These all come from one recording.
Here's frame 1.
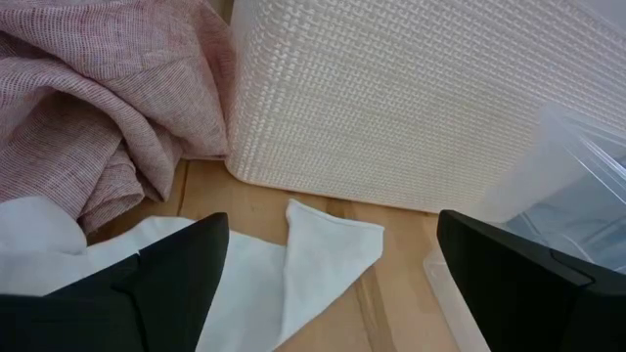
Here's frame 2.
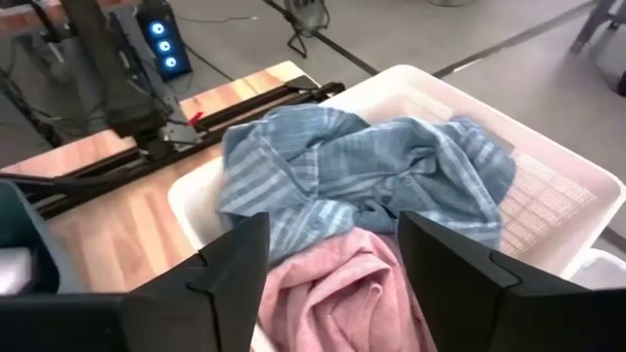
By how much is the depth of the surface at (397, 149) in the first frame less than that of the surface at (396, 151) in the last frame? 7.2 in.
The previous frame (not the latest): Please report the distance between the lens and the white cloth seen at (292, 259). 7.8 in.
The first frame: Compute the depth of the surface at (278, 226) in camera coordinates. 8.8 in.
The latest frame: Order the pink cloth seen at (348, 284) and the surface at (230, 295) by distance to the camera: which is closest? The surface at (230, 295).
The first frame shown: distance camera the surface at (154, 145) 6.3 in.
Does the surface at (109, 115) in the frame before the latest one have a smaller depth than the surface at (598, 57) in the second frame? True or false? True.
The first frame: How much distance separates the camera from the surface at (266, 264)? 7.6 in.
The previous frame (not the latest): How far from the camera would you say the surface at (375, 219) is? 10.7 in.
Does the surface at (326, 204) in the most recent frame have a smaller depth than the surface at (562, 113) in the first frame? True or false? False.
